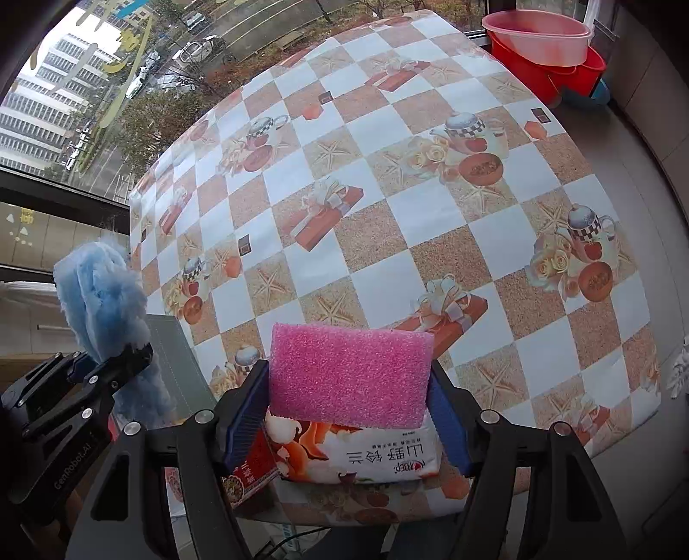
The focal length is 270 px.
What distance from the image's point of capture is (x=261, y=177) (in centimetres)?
33.3

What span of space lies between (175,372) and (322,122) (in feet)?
1.305

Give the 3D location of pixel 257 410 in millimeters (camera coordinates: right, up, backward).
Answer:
(-33, -43, -89)

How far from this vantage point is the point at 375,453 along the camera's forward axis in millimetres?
188

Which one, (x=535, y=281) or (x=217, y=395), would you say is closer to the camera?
(x=535, y=281)

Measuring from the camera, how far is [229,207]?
347mm

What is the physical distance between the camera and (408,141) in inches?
10.58

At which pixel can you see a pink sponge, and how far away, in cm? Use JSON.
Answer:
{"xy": [349, 373], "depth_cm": 10.4}

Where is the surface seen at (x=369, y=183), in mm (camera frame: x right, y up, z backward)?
(25, 125, -281)

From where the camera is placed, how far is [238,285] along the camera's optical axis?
32.8cm

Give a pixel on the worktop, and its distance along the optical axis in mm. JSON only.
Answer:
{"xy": [388, 224], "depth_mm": 270}

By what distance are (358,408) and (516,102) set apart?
1.258 ft

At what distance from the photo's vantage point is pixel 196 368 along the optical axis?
13.35 inches

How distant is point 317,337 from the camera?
0.108 m

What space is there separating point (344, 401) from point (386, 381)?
1.9 centimetres

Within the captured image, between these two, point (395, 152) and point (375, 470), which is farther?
point (395, 152)

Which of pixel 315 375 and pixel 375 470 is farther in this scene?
pixel 375 470

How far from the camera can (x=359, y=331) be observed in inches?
4.27

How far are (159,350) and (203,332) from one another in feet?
0.243
